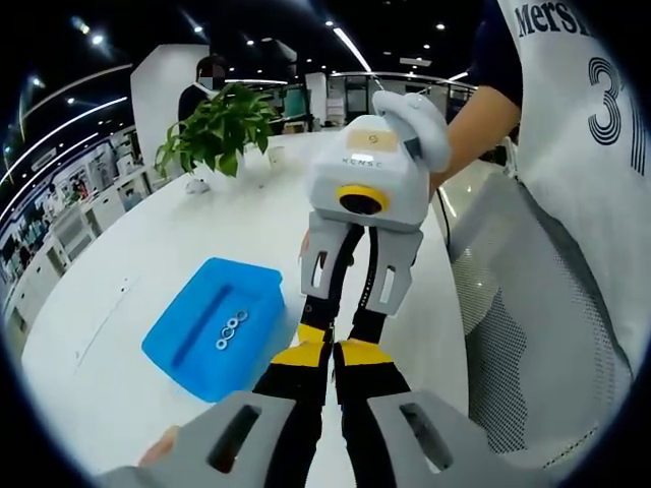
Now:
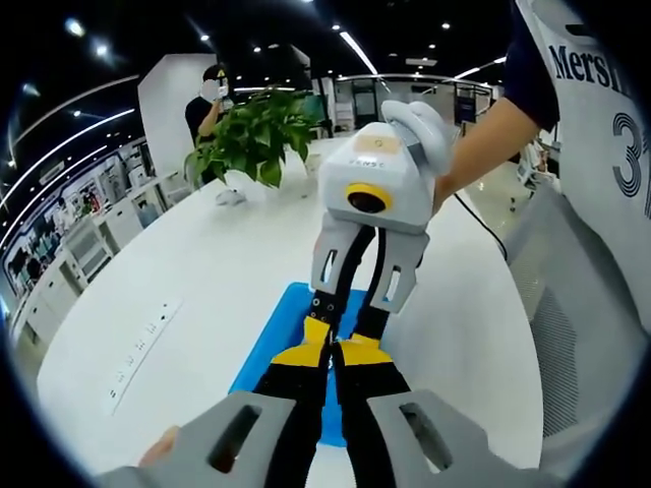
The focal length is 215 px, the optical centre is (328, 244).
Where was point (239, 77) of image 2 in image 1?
[232, 69]
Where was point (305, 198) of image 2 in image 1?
[262, 188]
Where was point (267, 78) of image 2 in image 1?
[259, 71]
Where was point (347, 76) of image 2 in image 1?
[340, 72]
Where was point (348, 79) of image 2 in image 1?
[341, 75]
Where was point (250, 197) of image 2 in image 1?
[215, 187]
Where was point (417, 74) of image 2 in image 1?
[411, 74]
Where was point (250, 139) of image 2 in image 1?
[207, 133]
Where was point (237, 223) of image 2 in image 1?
[198, 210]
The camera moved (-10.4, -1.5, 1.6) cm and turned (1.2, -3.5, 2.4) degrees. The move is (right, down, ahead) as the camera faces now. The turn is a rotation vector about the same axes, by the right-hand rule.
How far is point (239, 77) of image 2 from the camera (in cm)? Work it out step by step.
Match in image 1: (232, 69)
Lens distortion: too large to triangulate
Depth by eye ≈ 361.7 cm
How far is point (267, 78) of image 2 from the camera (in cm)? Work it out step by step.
Match in image 1: (259, 71)
Lens distortion: too large to triangulate
Depth by eye ≈ 386.9 cm
